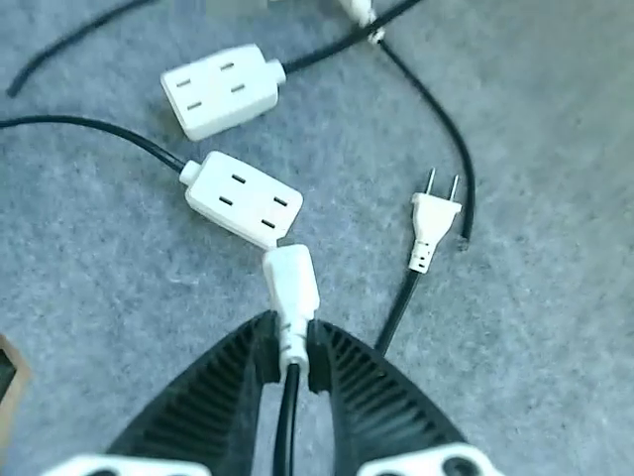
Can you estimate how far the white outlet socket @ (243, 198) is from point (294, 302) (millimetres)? 88
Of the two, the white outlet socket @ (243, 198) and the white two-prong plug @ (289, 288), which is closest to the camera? white two-prong plug
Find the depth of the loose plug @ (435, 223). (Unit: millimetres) 226
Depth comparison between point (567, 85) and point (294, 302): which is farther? point (567, 85)
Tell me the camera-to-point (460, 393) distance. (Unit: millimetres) 230
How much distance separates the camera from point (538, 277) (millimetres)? 240
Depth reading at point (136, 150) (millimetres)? 220
